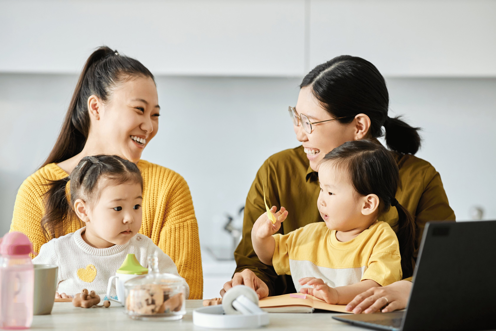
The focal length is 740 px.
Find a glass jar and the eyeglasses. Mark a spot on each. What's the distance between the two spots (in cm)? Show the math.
Glass jar: pixel (155, 295), depth ≈ 131.3 cm
Eyeglasses: pixel (304, 119), depth ≈ 202.8 cm
Gap across the image ≈ 47.5 cm
Depth gap = 202.8 - 131.3 = 71.5 cm
Total distance = √(gap across the image² + depth gap²) = √(47.5² + 71.5²) = 85.8 cm
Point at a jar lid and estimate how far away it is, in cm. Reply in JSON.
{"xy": [155, 276], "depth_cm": 132.9}
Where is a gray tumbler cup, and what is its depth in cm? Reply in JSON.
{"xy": [44, 288], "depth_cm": 138.7}
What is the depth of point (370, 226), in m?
1.776
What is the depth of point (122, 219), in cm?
176.8
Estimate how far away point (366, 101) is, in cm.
203.5
